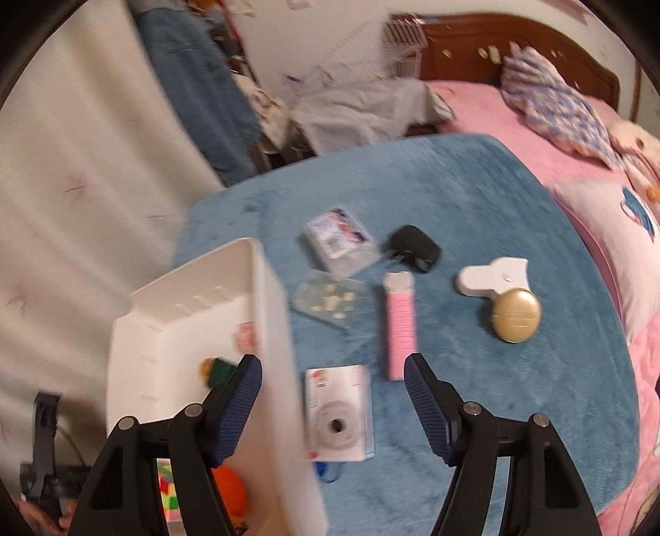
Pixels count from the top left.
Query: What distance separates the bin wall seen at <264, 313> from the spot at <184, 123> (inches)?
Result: 23.6 in
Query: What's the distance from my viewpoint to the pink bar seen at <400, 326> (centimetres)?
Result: 22.8 cm
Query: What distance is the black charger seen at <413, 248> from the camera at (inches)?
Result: 10.4 in
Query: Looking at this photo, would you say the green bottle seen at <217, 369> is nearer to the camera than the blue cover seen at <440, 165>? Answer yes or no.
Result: yes
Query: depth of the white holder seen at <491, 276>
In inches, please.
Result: 9.1 in
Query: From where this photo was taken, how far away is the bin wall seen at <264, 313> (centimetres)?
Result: 20.8 cm
